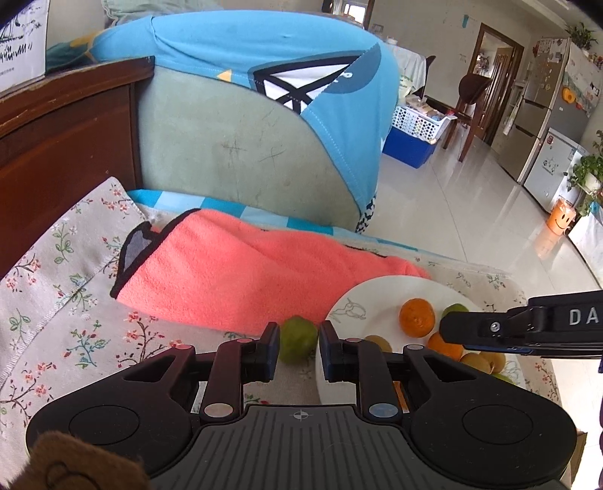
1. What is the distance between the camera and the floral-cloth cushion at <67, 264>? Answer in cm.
~19.5 cm
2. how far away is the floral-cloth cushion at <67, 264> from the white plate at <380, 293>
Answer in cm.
~29.3 cm
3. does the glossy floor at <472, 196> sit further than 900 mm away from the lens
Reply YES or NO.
YES
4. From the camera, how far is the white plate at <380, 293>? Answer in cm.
~24.4 cm
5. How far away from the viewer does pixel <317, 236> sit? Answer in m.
~0.274 m
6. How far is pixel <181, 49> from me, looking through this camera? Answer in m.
~0.233 m
